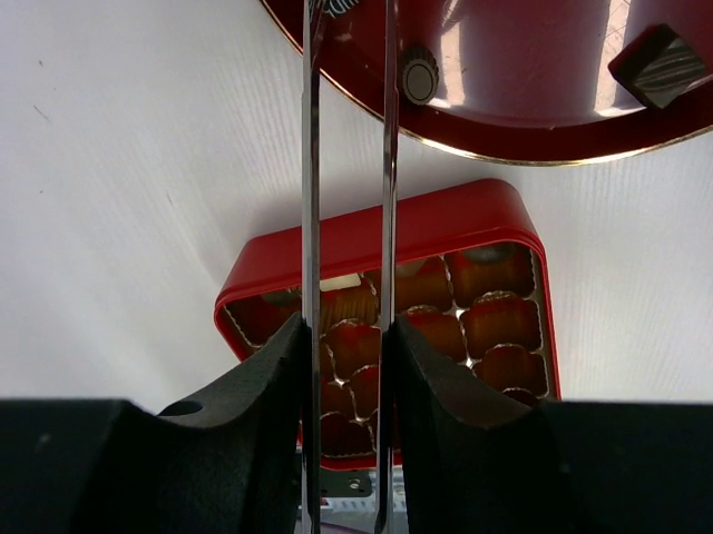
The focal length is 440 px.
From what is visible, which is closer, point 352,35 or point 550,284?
point 352,35

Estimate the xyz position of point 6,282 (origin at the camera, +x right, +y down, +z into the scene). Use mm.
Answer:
(-268, 10, 330)

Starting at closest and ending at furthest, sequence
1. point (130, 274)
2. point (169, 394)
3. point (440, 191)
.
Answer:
point (440, 191)
point (130, 274)
point (169, 394)

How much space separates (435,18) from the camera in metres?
0.198

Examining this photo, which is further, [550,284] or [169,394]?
[169,394]

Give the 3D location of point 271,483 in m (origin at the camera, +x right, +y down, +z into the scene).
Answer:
(-0.015, 0.037, 0.075)

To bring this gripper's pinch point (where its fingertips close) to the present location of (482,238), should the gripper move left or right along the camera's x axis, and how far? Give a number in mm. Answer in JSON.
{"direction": "right", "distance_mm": 62}

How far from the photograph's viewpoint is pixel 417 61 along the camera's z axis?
0.642 ft

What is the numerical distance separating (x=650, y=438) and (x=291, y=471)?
8.1cm

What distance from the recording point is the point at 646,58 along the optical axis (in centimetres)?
19.0

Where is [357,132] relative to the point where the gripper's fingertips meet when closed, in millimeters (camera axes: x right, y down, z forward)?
(3, -92, 88)

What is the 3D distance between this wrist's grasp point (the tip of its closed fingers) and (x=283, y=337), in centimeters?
3.6

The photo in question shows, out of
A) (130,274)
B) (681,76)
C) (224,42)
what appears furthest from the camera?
(130,274)

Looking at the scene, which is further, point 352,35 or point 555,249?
point 555,249

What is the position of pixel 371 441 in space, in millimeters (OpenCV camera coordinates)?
(11, 131, 334)

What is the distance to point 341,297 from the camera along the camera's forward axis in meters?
0.280

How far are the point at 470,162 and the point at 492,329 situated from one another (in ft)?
0.349

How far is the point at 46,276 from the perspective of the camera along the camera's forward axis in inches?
12.73

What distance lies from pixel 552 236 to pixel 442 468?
0.235 m

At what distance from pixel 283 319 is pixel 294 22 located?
17.5cm

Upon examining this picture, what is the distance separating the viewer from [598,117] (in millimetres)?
216

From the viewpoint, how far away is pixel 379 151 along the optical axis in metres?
0.242

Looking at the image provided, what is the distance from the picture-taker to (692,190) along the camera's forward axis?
23.9 centimetres

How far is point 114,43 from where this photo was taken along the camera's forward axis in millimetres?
220

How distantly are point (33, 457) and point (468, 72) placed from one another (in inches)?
8.80

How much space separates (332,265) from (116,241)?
169mm

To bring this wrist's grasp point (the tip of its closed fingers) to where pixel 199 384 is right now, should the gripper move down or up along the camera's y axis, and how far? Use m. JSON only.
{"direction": "down", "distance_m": 0.084}
